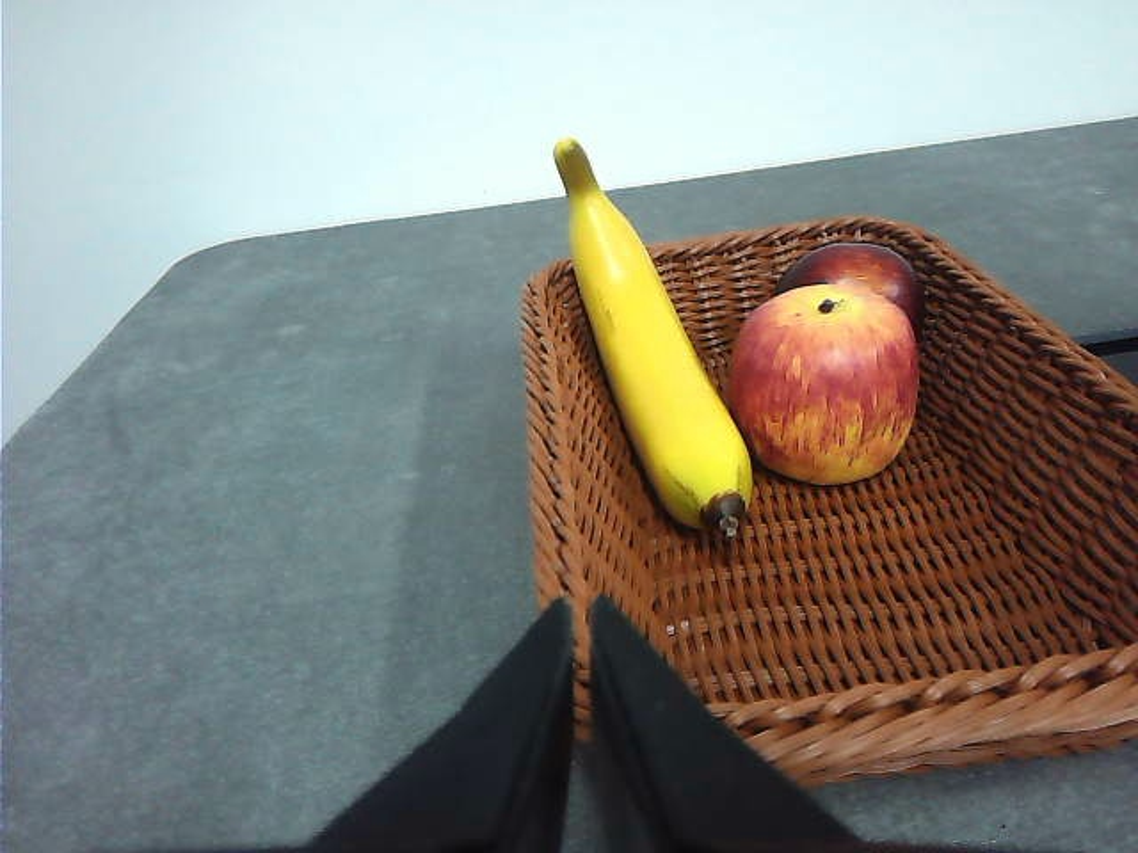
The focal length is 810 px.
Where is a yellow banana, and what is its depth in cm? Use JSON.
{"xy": [685, 436], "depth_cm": 28.4}
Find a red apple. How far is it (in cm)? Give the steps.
Location: (824, 377)
Opposite edges: (823, 285), (823, 484)
Size in the image = 484 - 285 = 199 px
Actual size: about 7.6 cm
Distance = focal length * actual size / size in the image = 810 * 7.6 / 199 = 30.9 cm
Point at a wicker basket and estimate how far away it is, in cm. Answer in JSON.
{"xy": [934, 612], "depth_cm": 25.9}
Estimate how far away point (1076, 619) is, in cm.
25.0
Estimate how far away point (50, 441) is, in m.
0.435
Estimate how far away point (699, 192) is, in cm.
68.1
